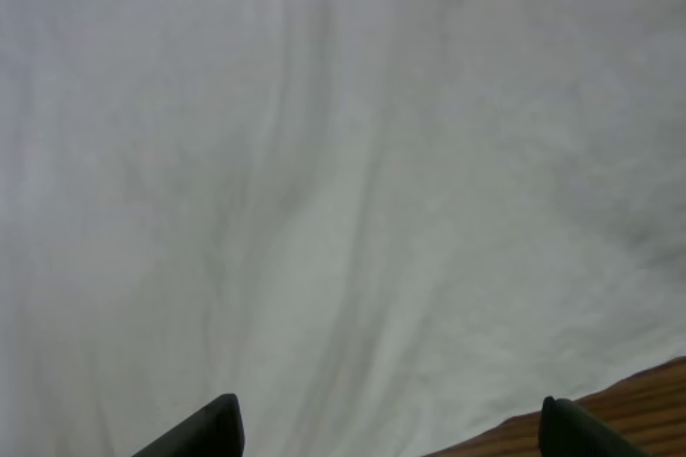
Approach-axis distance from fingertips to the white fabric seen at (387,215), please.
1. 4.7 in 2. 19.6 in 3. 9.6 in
1

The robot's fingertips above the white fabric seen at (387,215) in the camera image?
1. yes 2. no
2

